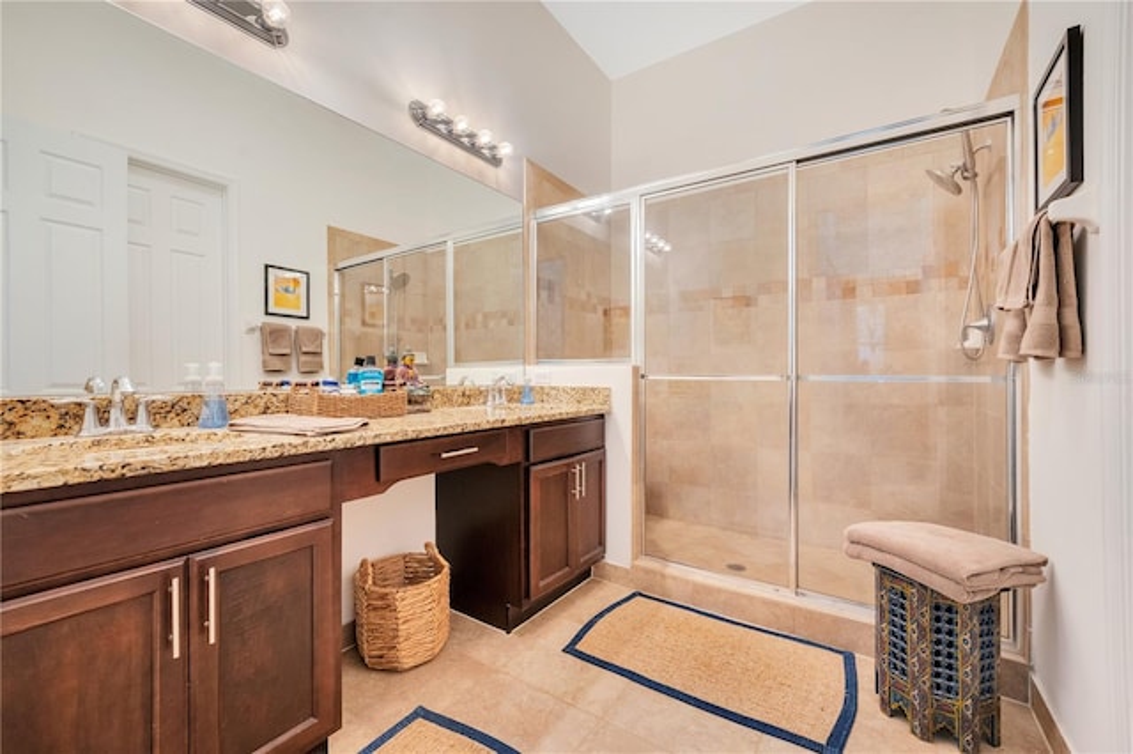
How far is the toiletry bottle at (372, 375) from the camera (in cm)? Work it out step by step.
Edge pixels: (370, 355), (370, 394)
Physical span: about 14.1 cm
Apparent span = 394 - 355 = 39 px
Focal length: about 470 px
Distance from the camera = focal length * physical span / apparent span = 470 * 14.1 / 39 = 169.9 cm
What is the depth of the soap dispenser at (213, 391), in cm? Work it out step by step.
Edge pixels: (214, 361), (214, 429)
Physical span: about 19.4 cm
Apparent span = 429 - 361 = 68 px
Distance from the camera = focal length * physical span / apparent span = 470 * 19.4 / 68 = 134.1 cm
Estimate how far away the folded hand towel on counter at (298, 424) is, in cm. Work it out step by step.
Edge pixels: (229, 421), (363, 427)
Physical span: about 37.0 cm
Apparent span = sqrt((363 - 229)^2 + (427 - 421)^2) = 134 px
Distance from the camera = focal length * physical span / apparent span = 470 * 37.0 / 134 = 129.8 cm
